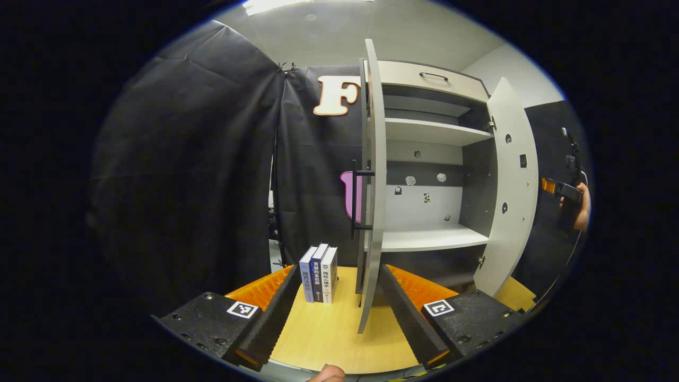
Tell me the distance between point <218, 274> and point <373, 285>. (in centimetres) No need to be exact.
59 centimetres
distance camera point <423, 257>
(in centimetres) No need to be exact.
71 centimetres
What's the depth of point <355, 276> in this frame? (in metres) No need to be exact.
0.79 metres
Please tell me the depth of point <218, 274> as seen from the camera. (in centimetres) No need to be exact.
46 centimetres
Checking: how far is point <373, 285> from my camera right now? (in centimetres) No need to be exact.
24 centimetres
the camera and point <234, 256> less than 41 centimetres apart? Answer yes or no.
no
